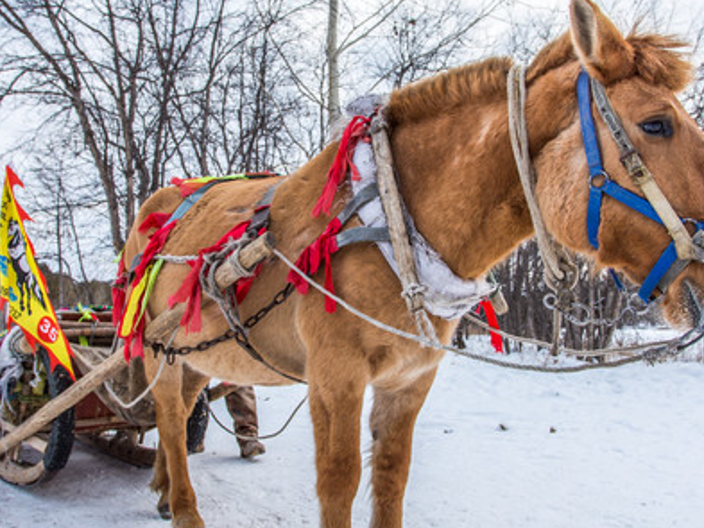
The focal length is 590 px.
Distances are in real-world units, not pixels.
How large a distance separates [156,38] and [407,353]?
1070cm

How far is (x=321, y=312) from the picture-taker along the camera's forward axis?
2.32 meters

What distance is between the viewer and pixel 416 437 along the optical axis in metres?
5.81

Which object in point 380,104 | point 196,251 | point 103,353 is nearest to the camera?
point 380,104

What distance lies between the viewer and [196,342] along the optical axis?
312 cm

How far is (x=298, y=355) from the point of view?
2.68 metres

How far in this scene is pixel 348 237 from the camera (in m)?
2.27

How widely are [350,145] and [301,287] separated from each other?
63cm

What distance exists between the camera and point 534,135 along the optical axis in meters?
2.06

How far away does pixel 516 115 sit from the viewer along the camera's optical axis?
6.73ft

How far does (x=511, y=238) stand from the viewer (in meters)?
2.21

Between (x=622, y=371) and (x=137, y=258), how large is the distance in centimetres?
885

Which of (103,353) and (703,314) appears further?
(103,353)

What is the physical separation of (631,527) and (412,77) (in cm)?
986

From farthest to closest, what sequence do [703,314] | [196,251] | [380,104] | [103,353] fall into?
[103,353]
[196,251]
[380,104]
[703,314]

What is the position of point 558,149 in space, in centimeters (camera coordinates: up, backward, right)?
(38, -197, 69)

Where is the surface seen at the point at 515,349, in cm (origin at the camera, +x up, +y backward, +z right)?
(-184, -1272, 349)

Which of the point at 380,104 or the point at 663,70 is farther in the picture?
the point at 380,104

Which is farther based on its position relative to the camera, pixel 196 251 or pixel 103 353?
pixel 103 353

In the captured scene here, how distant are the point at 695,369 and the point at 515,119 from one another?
1026 centimetres

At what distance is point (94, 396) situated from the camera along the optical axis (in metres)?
4.34

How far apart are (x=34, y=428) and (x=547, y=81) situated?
3394 mm

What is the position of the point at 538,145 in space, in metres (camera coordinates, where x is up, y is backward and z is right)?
(0.41, -2.06, 0.65)
